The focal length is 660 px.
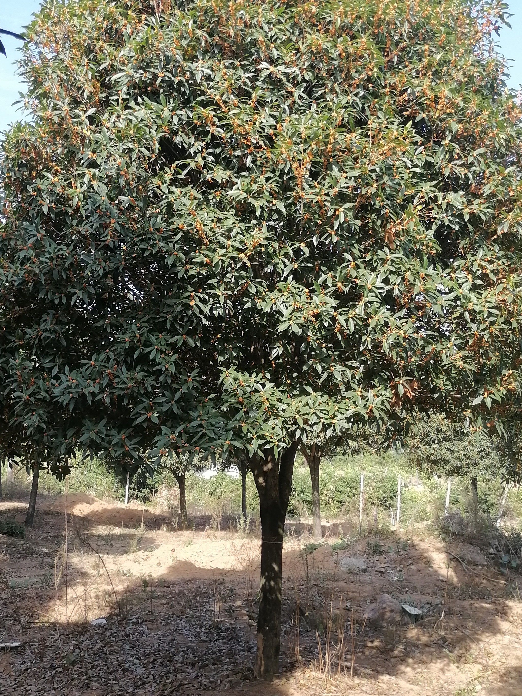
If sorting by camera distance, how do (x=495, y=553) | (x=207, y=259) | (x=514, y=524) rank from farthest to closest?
1. (x=514, y=524)
2. (x=495, y=553)
3. (x=207, y=259)

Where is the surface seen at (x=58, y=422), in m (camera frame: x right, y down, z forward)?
(-2.05, 0.75, 6.88)

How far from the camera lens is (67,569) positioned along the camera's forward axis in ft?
51.1

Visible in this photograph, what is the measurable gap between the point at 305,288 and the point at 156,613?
8104 mm

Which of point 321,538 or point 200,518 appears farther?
point 200,518

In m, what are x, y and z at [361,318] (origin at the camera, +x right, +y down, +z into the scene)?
(0.95, -0.28, 6.21)

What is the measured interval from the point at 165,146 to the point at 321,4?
2.29m

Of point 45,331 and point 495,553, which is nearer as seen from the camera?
point 45,331

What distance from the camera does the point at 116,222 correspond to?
6056 mm

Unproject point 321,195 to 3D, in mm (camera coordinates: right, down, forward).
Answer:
(558, -1412, 6015)

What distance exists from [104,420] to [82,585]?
342 inches

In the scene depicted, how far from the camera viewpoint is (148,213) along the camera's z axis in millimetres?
6201

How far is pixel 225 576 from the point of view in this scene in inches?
588

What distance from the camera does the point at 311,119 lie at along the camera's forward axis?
6.10m

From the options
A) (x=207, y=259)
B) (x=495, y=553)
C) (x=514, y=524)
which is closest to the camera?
(x=207, y=259)

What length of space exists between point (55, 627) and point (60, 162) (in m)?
7.75

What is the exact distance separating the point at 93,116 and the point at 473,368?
4.75 meters

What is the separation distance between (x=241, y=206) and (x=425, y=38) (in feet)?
10.1

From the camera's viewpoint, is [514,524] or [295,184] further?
[514,524]

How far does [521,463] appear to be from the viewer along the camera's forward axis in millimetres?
13612

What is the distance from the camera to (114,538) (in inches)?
866

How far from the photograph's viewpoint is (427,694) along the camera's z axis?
9.16m

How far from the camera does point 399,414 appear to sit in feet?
27.1
